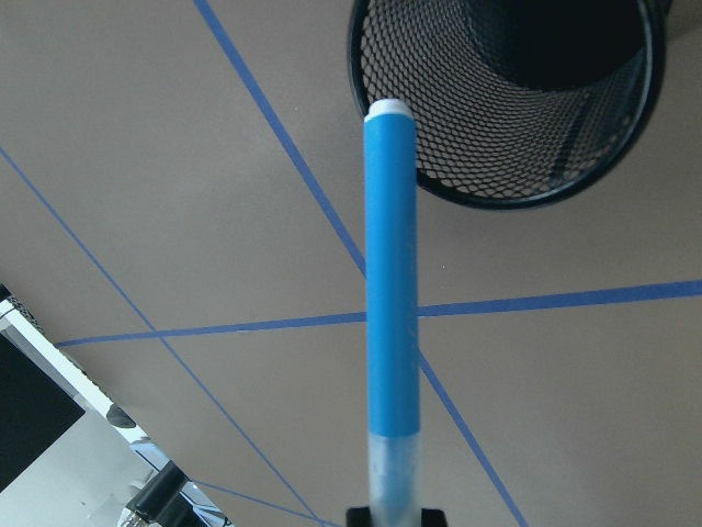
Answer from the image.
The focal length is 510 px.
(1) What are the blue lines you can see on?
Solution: The tan surface
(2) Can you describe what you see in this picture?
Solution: A blue pen-like stick with whitish ends extends up from the gripper over a tan surface marked with blue lines, with a black mesh cup at the top and part of some black and white equipment at the lower left.
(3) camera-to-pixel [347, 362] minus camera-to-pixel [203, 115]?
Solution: Approx. 106 mm.
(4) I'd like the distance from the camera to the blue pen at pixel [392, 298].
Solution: Approx. 142 mm.
